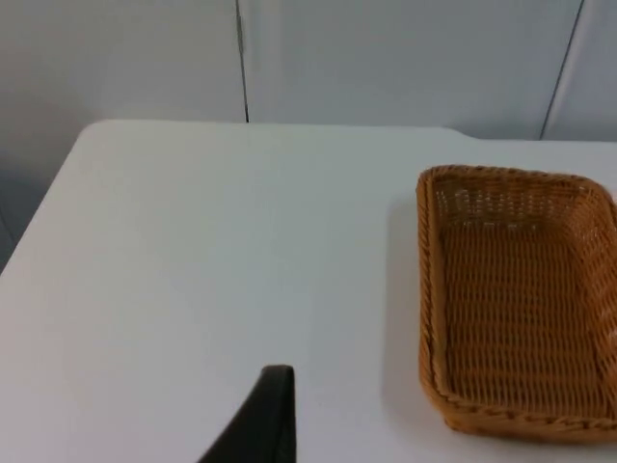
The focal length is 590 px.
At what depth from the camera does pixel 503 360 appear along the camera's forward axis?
503mm

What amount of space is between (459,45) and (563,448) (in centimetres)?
69.5

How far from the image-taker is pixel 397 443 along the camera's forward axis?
1.528ft

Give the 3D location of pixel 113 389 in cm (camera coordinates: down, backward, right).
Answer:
(12.2, -49.9, -16.7)

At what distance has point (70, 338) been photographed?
21.17 inches

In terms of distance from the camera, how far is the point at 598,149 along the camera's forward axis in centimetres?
76.7

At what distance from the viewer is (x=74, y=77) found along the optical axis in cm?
75.6

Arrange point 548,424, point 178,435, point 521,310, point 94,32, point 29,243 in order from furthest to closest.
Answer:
point 94,32, point 29,243, point 521,310, point 178,435, point 548,424

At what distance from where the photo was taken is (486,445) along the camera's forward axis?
3.52 inches

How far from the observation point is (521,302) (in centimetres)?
55.0

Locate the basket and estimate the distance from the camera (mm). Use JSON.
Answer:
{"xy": [516, 300], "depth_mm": 552}

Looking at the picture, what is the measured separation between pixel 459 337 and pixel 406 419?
0.09 m

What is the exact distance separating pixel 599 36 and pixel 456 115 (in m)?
0.19

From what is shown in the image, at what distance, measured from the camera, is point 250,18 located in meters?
0.70

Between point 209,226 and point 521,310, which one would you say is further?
point 209,226

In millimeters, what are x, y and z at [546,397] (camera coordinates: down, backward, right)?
(27, -103, 40)

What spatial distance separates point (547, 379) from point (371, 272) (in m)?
0.19
